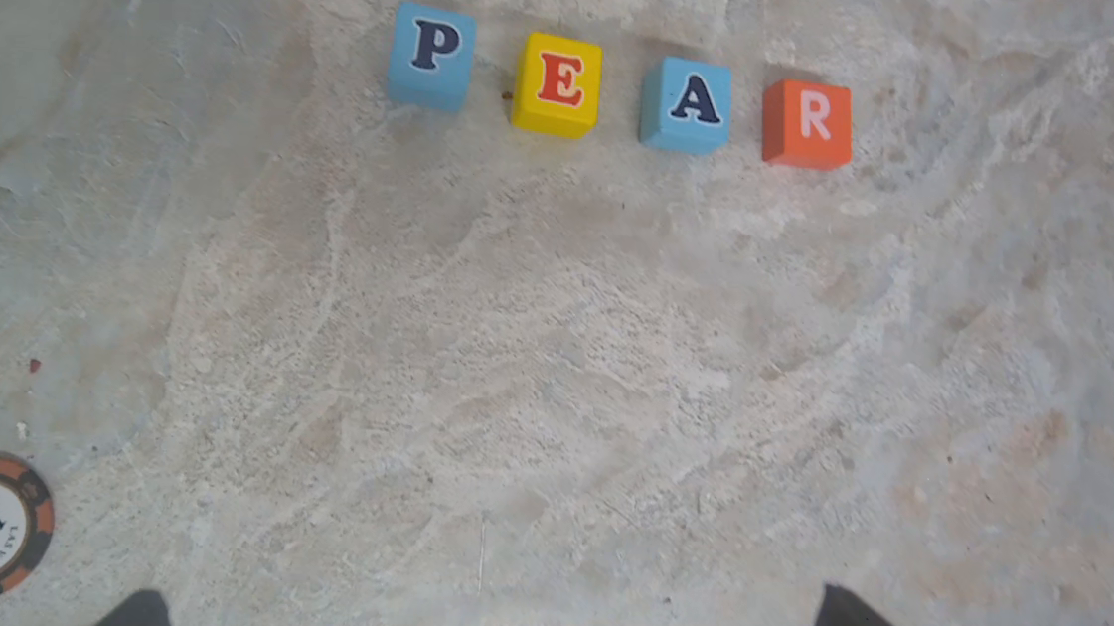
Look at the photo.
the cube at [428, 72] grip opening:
1.1 inches
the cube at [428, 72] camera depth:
9.1 inches
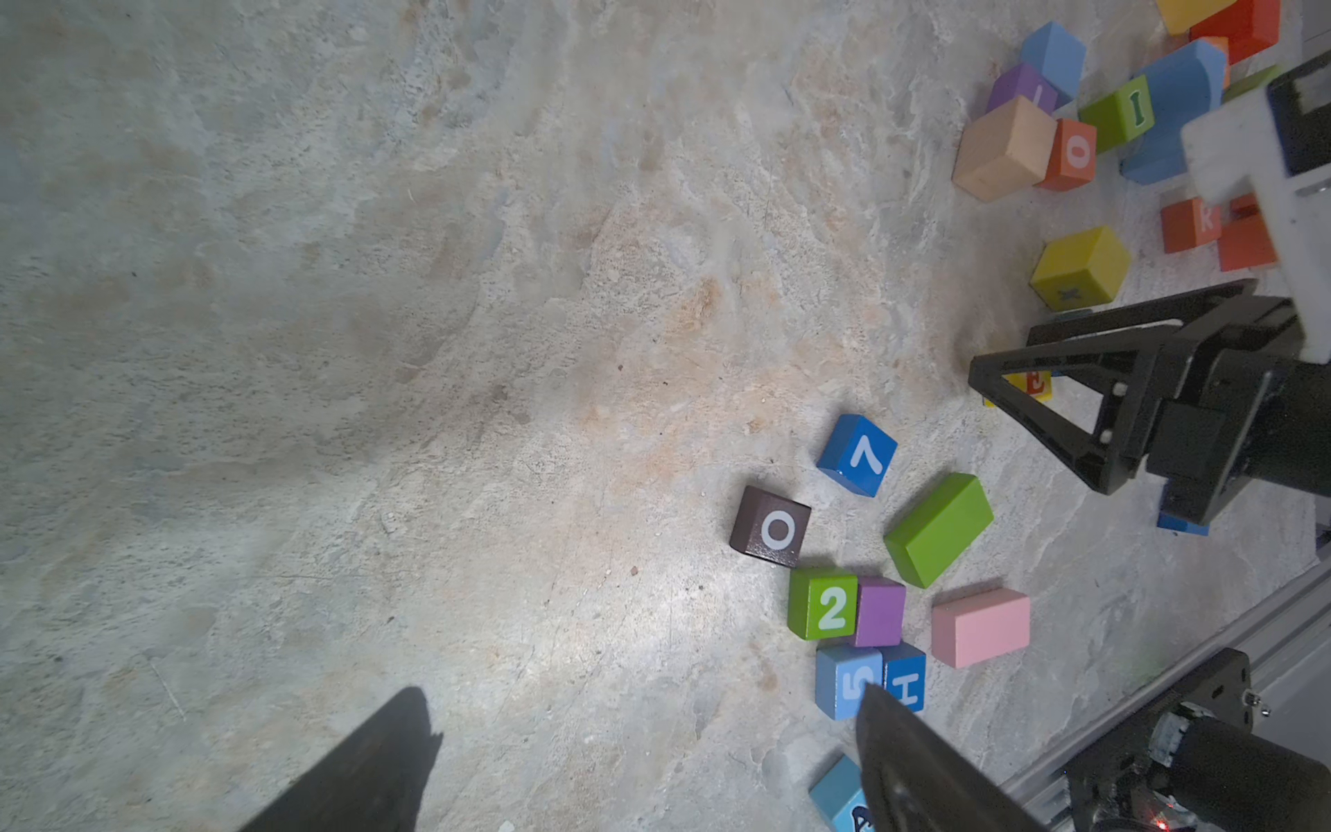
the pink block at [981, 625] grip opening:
1.4 inches
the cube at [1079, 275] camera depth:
10.2 inches
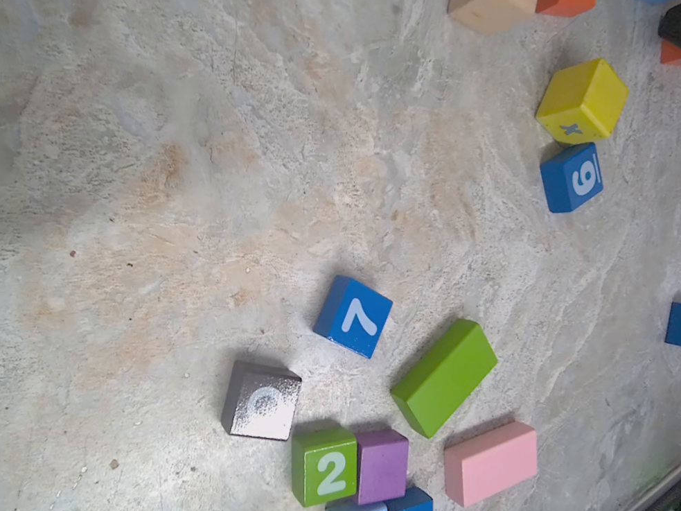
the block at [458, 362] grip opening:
1.3 inches
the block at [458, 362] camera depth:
9.9 inches
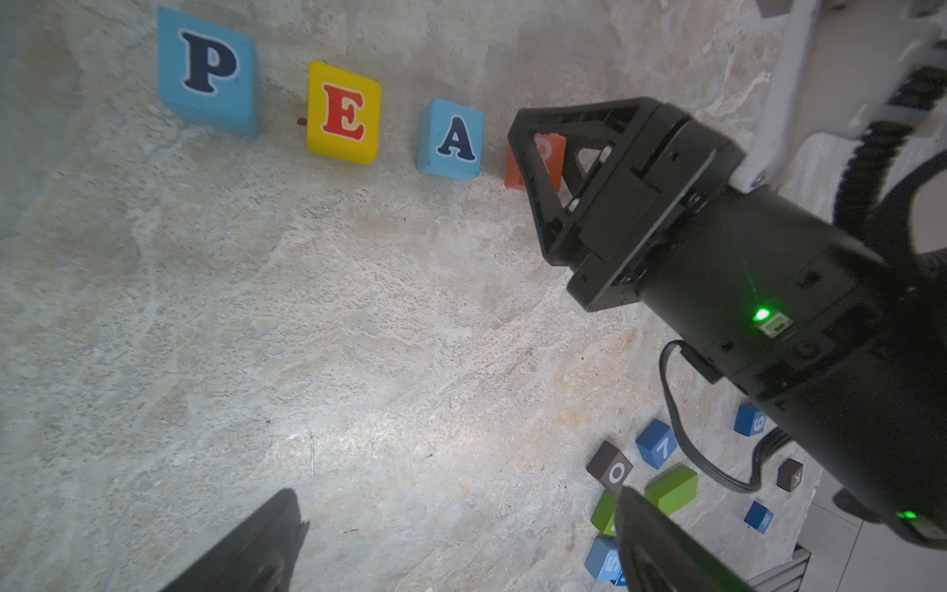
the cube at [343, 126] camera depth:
5.5 inches
